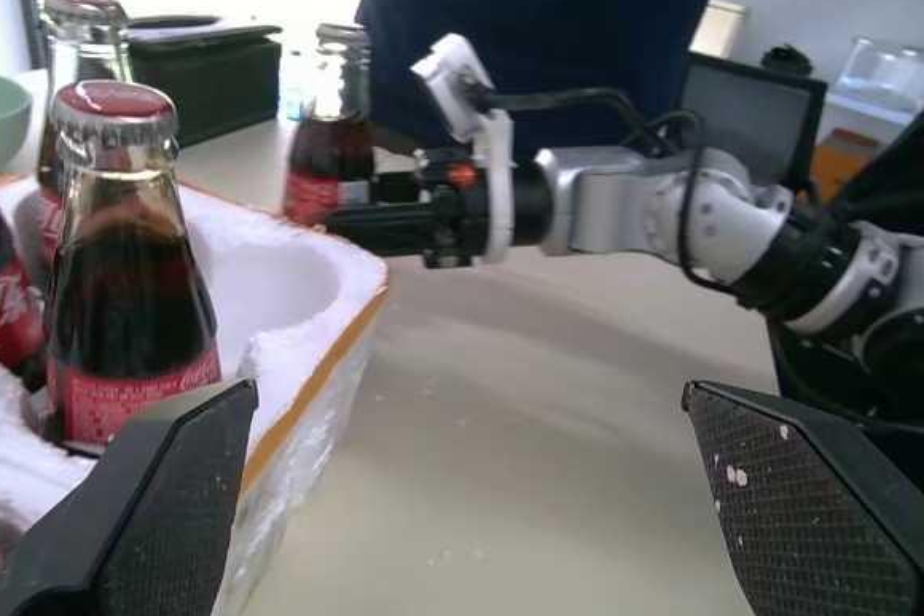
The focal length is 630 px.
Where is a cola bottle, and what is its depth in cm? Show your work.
Pixel: (330, 174)
Edge pixels: (325, 212), (350, 26)
Apparent span = √((350 − 325)² + (212 − 26)²) = 188 px
True span ≈ 8.9 cm
Distance from the camera = focal length × true span / apparent span = 630 × 8.9 / 188 = 29.8 cm
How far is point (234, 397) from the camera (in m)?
0.093
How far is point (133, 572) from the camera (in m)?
0.061
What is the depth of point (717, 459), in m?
0.092
